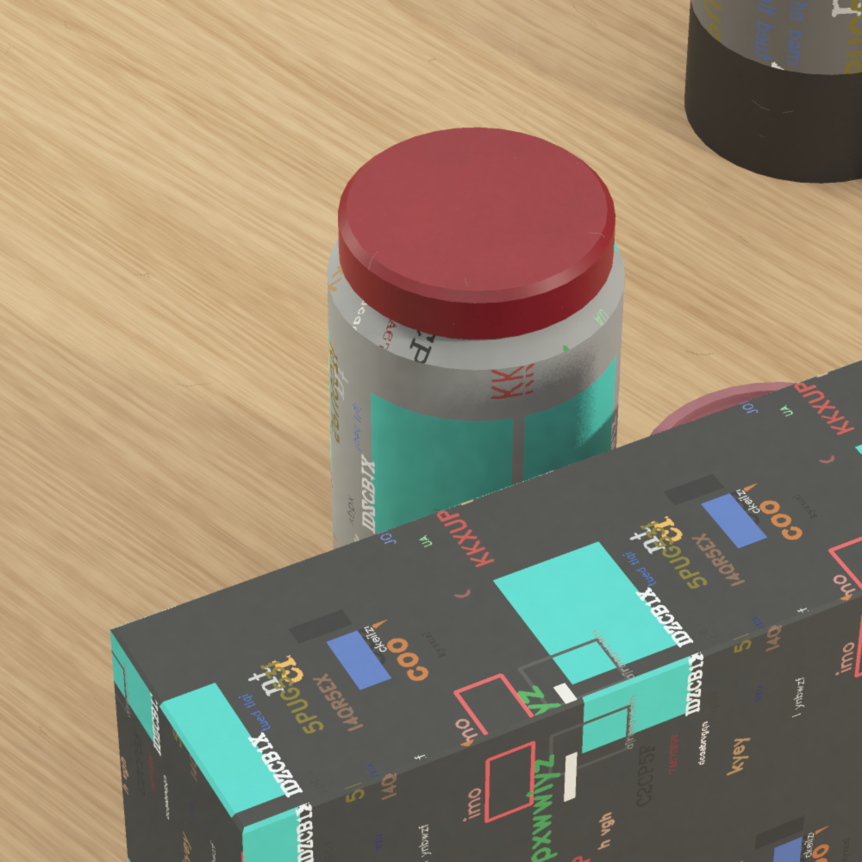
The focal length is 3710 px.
Of the jar at (468, 324) and point (215, 463), which lies nearer to the camera?
a. the jar at (468, 324)
b. point (215, 463)
Answer: a
Of point (497, 44) and point (107, 654), which lies nearer to the camera?
a. point (107, 654)
b. point (497, 44)
Answer: a
Of point (644, 812) and point (533, 382), which lies nearer to the camera?
a. point (533, 382)
b. point (644, 812)
Answer: b
Quick sanity check: point (414, 153) more than 60 cm out from the camera?
a. No
b. Yes
Answer: b
